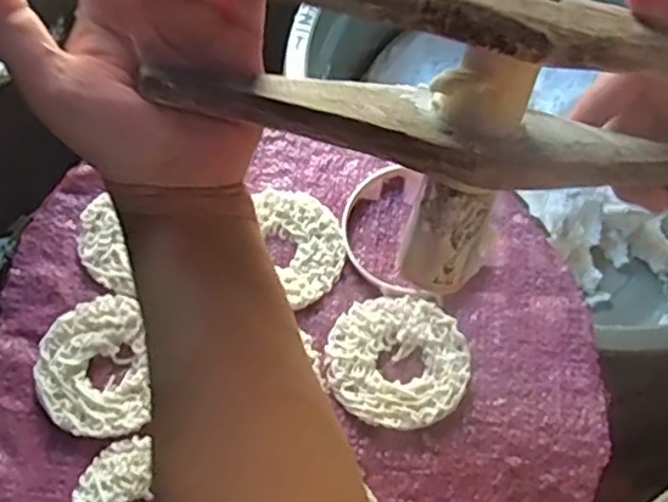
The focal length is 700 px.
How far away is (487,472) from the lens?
376 millimetres

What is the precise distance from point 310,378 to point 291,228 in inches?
6.61

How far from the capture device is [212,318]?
0.27 metres

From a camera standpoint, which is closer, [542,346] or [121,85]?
[121,85]

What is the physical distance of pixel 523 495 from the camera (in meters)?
0.37

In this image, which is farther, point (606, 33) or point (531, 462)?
point (531, 462)

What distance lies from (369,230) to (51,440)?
221mm

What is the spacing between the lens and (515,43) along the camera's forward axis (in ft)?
0.81

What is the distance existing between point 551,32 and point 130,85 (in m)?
0.16

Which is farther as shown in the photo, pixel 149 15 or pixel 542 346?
pixel 542 346

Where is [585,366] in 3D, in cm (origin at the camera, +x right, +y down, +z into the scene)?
(14.2, 6.5, 39.5)

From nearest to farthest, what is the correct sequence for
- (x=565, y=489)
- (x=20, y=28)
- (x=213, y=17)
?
(x=20, y=28) → (x=213, y=17) → (x=565, y=489)

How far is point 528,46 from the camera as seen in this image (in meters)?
0.25

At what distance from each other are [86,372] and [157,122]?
0.617 feet

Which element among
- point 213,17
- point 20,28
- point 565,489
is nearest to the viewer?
point 20,28

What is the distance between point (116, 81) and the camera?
26.8cm

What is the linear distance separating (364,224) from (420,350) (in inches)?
3.54

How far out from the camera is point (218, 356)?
262 mm

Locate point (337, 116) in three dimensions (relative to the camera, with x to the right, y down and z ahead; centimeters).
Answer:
(0.1, -5.3, 27.6)

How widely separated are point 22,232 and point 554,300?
0.33 meters

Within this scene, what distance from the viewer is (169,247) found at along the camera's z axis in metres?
0.27

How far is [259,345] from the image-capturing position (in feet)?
0.88

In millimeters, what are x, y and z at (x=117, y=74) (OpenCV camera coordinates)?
(-83, -68, 270)
